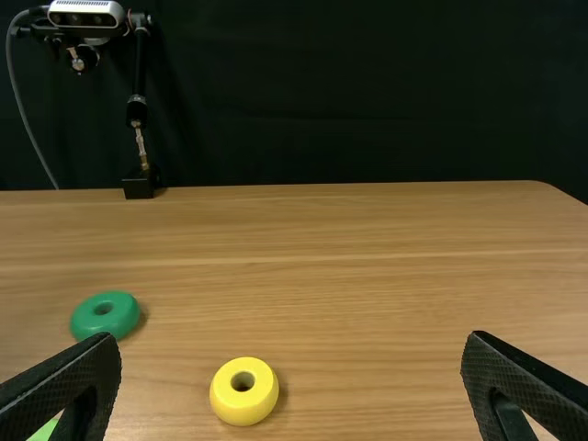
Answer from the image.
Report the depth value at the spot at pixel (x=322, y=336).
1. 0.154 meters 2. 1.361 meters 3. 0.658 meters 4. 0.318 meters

4

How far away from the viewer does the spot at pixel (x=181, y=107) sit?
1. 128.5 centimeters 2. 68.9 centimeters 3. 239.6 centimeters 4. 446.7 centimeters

2

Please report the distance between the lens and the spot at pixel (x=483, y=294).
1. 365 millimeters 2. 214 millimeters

1

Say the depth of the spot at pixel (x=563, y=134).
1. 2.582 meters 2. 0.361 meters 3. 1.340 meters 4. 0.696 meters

4

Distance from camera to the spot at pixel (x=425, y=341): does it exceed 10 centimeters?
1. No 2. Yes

2

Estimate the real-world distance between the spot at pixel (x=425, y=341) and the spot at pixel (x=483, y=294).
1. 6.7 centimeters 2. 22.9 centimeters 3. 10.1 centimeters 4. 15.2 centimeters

3

